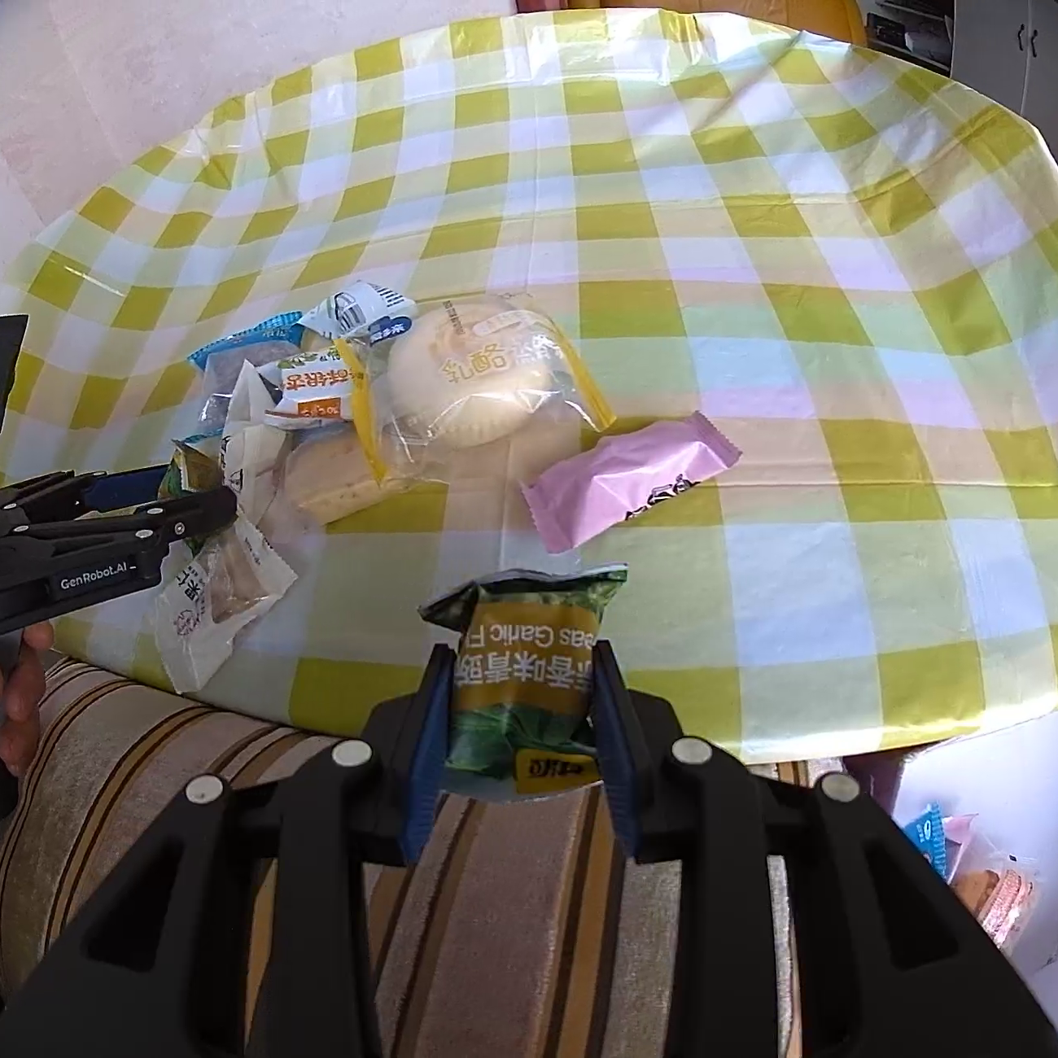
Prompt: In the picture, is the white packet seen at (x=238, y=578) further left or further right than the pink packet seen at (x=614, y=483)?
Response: left

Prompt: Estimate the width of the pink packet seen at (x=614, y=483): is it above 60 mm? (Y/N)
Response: N

